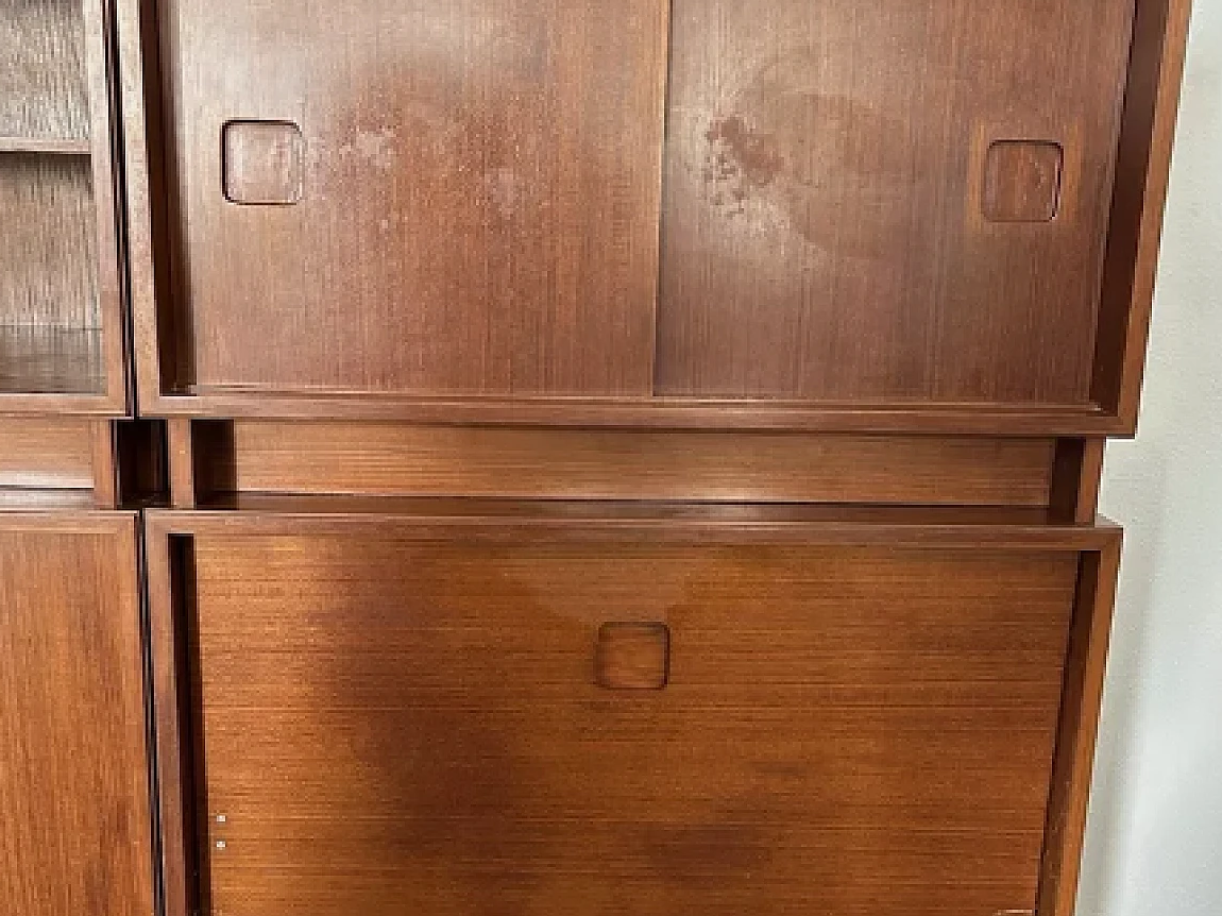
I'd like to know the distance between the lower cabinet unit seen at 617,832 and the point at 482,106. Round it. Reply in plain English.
0.7 m or so.
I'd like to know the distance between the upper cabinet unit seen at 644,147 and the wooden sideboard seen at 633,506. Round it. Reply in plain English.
0.3 m or so.
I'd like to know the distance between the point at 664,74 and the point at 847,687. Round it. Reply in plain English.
0.6 m or so.
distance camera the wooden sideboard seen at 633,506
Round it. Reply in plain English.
Looks like 1.4 m.
